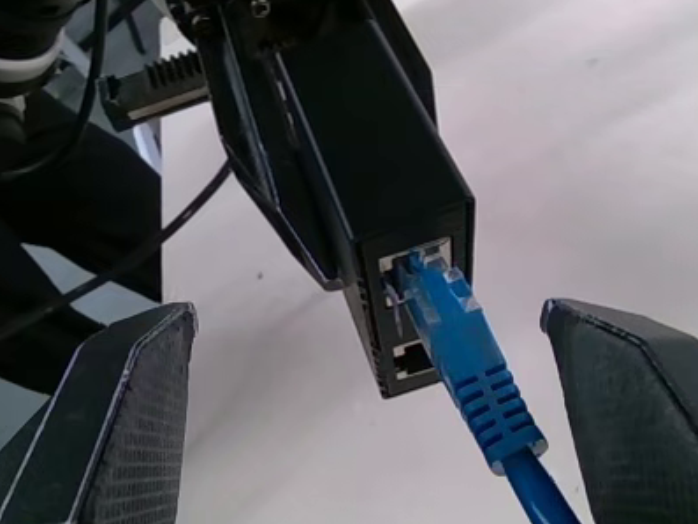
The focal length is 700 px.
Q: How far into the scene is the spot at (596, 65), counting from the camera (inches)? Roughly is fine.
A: It's about 12 inches away.
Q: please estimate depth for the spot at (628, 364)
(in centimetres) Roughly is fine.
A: 8 centimetres or so.
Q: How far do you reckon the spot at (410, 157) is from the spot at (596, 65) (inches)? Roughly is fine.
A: Straight line: 9 inches.
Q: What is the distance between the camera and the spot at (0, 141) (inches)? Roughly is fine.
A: 11 inches from the camera.
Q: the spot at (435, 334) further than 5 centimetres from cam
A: Yep.
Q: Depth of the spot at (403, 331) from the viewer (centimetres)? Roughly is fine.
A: 12 centimetres.
